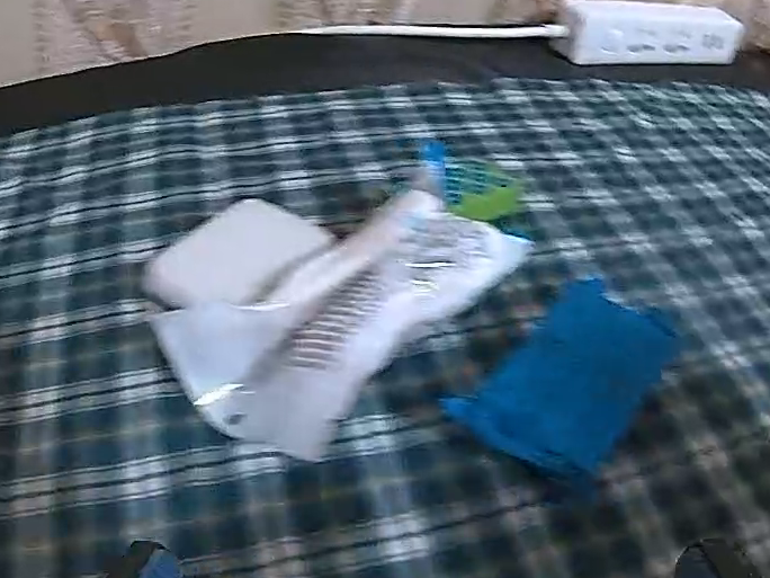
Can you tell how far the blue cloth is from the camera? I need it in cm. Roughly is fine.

23 cm

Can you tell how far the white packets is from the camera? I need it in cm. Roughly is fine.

21 cm

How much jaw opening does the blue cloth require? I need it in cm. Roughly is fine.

5 cm

